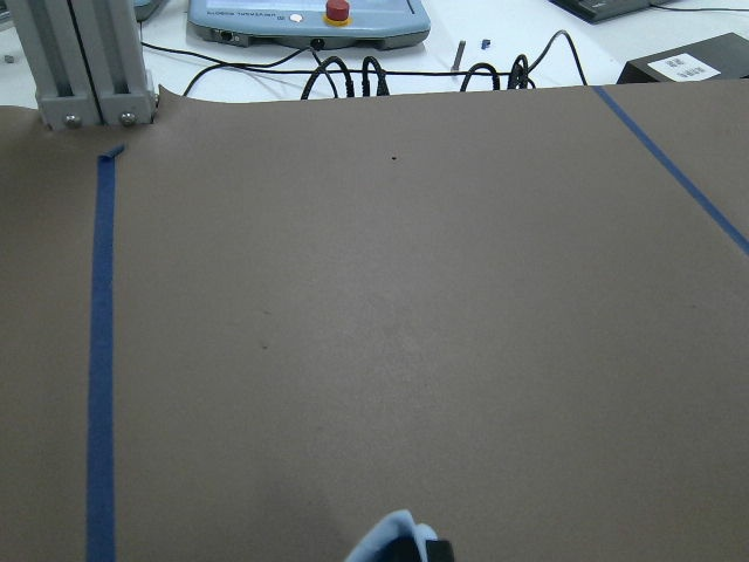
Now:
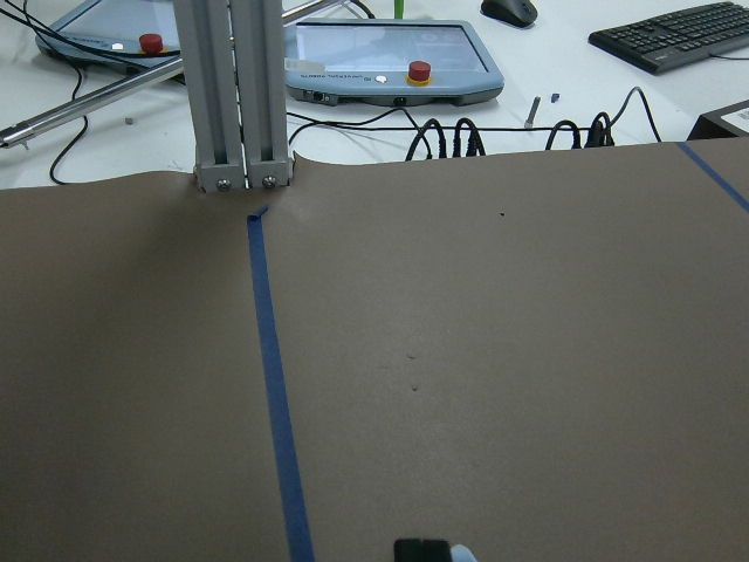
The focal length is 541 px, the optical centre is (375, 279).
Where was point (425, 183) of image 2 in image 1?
[313, 123]
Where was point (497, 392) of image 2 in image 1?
[358, 348]
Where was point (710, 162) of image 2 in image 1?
[624, 106]
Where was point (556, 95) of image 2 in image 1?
[487, 41]
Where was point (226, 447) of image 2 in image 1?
[30, 415]
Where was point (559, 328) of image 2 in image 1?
[437, 278]
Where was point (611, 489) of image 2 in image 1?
[468, 450]
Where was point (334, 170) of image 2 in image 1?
[210, 108]
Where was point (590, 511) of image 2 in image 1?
[441, 473]
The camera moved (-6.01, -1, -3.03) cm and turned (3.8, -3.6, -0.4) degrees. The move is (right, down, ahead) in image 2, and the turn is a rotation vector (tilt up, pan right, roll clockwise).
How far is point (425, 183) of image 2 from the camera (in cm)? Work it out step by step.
Same point in image 1: (313, 123)
Lens distortion: small
Without the rotation = (313, 123) rotated by (-3.8, 3.6, 0.4) degrees = (349, 162)
Disparity in x = 349 − 425 = -76 px
Pixels from centre = 349 − 375 = -26 px
Depth = (focal length × move right − pixels from centre × move ahead) / disparity = (541 × (-6.01) − (-26) × (-3.03)) / (-76) = (-3251.41 − 78.78) / (-76) = -3330.19 / (-76) = 43.8 cm
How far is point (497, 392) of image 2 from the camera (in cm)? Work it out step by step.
Same point in image 1: (358, 348)
Lens distortion: small
Without the rotation = (358, 348) rotated by (-3.8, 3.6, 0.4) degrees = (391, 385)
Disparity in x = 391 − 497 = -106 px
Pixels from centre = 391 − 375 = 16 px
Depth = (focal length × move right − pixels from centre × move ahead) / disparity = (541 × (-6.01) − 16 × (-3.03)) / (-106) = (-3251.41 − (-48.48)) / (-106) = -3202.93 / (-106) = 30.2 cm
